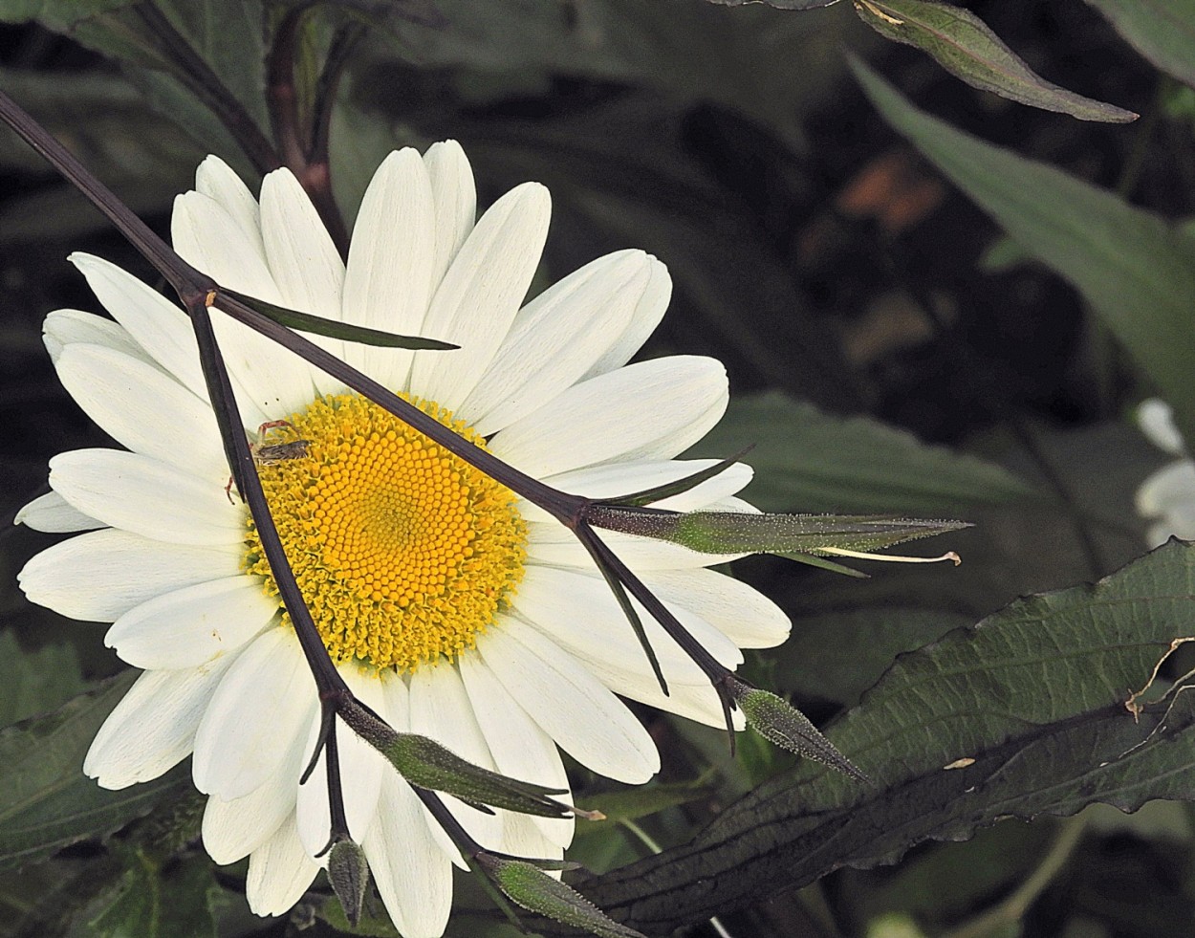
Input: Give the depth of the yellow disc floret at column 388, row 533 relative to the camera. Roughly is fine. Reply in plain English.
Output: 158 mm or so.
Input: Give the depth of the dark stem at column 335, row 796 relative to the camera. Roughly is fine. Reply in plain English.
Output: 128 mm or so.
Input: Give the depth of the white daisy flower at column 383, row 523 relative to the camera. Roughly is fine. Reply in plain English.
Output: 158 mm or so.
